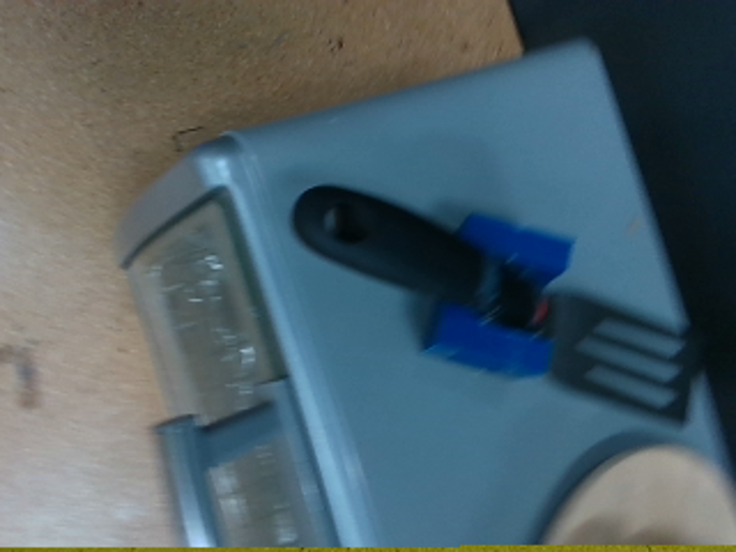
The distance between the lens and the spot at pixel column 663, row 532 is 30 cm.
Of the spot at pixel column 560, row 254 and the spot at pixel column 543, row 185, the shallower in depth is the spot at pixel column 560, row 254.
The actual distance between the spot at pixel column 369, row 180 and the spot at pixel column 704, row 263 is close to 34 cm.
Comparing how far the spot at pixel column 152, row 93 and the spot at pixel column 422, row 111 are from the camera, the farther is the spot at pixel column 152, row 93.
